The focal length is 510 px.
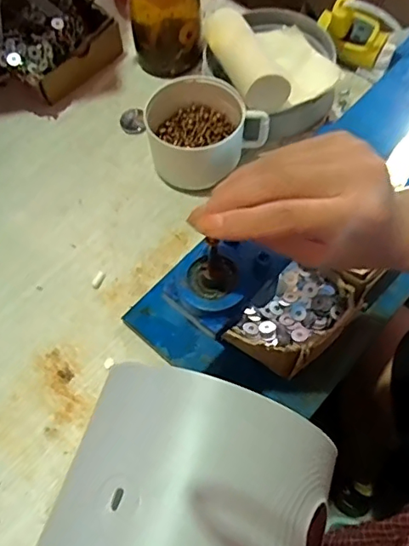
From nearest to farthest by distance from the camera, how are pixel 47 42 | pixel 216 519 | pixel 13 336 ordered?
pixel 216 519
pixel 13 336
pixel 47 42

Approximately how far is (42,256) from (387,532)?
1.674 ft

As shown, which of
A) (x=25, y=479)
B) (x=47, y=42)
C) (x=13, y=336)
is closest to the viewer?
(x=25, y=479)

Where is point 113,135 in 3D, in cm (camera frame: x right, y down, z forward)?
(-11.5, -17.3, 65.1)

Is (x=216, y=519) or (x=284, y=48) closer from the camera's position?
(x=216, y=519)

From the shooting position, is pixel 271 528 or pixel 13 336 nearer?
pixel 271 528

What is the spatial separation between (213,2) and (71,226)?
41.4 centimetres

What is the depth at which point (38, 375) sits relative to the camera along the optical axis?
1.675 feet

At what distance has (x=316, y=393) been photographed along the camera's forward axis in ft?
1.572

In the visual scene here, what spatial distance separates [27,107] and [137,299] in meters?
0.335

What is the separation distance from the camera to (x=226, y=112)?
612 mm

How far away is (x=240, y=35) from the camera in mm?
603

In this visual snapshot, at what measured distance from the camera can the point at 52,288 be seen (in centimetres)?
55.4

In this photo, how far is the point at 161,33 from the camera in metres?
0.676

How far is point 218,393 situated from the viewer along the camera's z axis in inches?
10.79

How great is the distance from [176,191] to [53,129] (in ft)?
0.612

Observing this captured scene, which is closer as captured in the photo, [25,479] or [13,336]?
[25,479]

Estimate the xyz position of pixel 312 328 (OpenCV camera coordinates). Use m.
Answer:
(0.101, 0.052, 0.485)

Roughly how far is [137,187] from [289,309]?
24.5 cm

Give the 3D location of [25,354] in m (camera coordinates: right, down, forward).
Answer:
(-0.184, 0.084, 0.520)

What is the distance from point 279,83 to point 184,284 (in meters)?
0.317

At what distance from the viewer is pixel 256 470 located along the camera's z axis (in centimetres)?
25.9

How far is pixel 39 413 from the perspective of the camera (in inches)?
19.41
